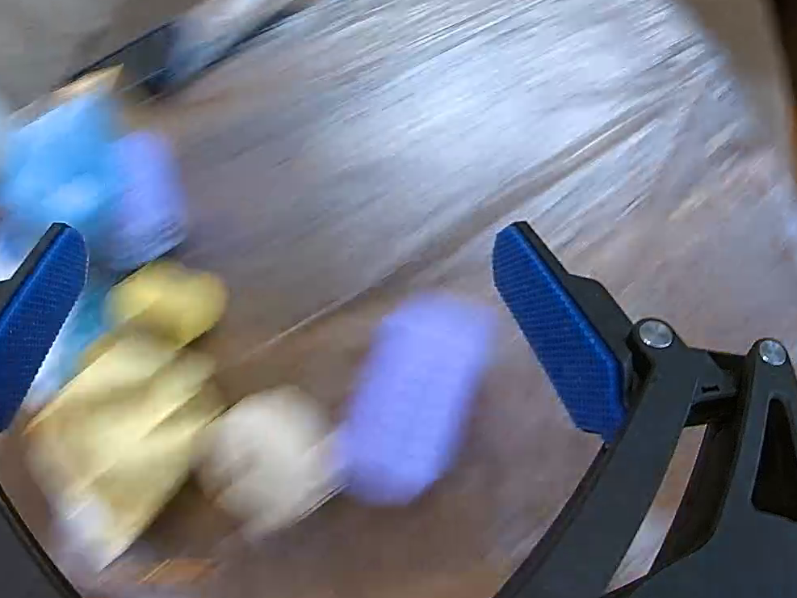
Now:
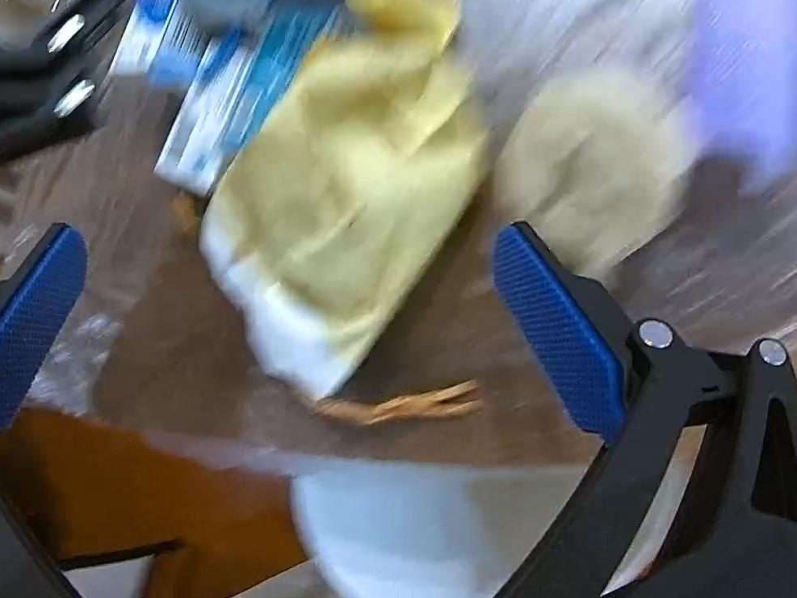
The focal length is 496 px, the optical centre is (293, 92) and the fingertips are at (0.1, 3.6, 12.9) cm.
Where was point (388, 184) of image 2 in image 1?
[126, 457]
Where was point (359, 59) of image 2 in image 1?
[113, 364]
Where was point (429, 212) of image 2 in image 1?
[153, 477]
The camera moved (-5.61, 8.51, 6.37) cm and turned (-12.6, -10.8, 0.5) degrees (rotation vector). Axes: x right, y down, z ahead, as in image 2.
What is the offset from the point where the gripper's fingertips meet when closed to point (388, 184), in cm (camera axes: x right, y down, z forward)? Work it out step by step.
In image 1: (126, 457)
Lens distortion: too large to triangulate
Estimated depth ≈ 14.6 cm
Right of the camera = (x - centre x) × depth / focal length = (388 - 293) × 14.6 / 496 = 2.8 cm
Down from the camera = (y - centre y) × depth / focal length = (184 - 92) × 14.6 / 496 = 2.7 cm
Offset = (right, down, depth) - fingertips = (2.8, 2.7, 14.6) - (0.1, 3.6, 12.9) = (2.7, -0.9, 1.7) cm
Between the fingers? no
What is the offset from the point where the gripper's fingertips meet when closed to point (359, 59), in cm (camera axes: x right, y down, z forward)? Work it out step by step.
In image 1: (113, 364)
Lens distortion: too large to triangulate
Estimated depth ≈ 16.1 cm
Right of the camera = (x - centre x) × depth / focal length = (359 - 293) × 16.1 / 496 = 2.1 cm
Down from the camera = (y - centre y) × depth / focal length = (59 - 92) × 16.1 / 496 = -1.1 cm
Offset = (right, down, depth) - fingertips = (2.1, -1.1, 16.1) - (0.1, 3.6, 12.9) = (2.0, -4.7, 3.2) cm
Between the fingers? no
